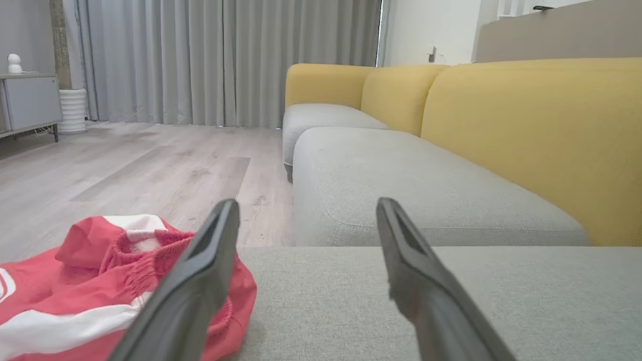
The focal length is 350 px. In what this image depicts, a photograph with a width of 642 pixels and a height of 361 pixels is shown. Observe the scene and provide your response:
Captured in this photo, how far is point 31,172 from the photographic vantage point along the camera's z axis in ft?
5.93

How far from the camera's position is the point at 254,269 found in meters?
0.40

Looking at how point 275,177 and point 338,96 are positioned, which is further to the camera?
point 338,96

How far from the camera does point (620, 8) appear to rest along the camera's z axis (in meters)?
1.05

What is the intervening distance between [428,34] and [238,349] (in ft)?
8.38

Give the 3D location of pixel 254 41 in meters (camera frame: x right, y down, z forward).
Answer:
(-0.668, -1.382, 3.460)

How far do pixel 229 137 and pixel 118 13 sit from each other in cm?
167.3

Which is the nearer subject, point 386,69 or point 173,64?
point 386,69

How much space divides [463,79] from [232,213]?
1.46 metres

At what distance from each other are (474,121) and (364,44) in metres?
2.64

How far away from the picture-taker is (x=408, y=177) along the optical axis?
0.83 meters

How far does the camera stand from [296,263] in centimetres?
41.4

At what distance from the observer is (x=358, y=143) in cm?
120.8

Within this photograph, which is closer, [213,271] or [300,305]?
[213,271]

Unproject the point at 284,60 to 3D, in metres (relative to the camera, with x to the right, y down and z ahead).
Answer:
(-0.369, -1.218, 3.541)

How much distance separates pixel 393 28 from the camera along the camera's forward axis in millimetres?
3130

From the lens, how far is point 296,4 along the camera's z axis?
3420 mm
